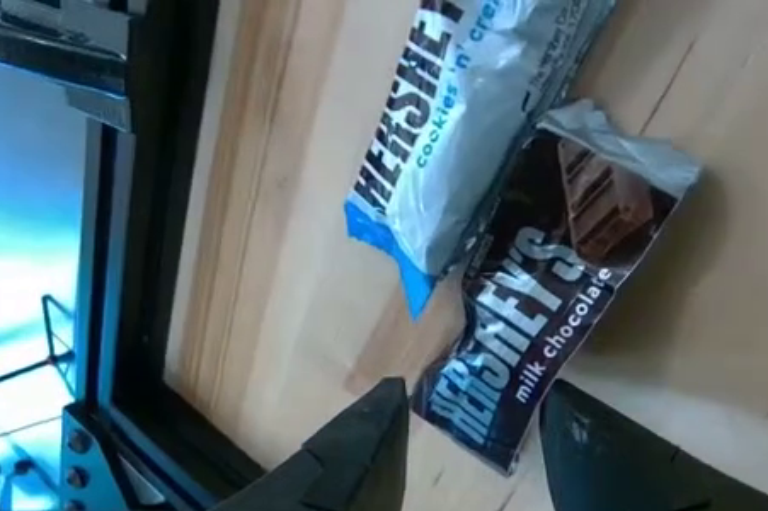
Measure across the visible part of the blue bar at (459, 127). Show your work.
Real size: about 2.8 cm
Edges: (390, 88), (509, 156)
Size in pixels = sqrt((509 - 390)^2 + (156 - 88)^2) = 137 px
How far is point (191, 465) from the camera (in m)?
0.184
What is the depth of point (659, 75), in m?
0.095
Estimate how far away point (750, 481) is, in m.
0.108
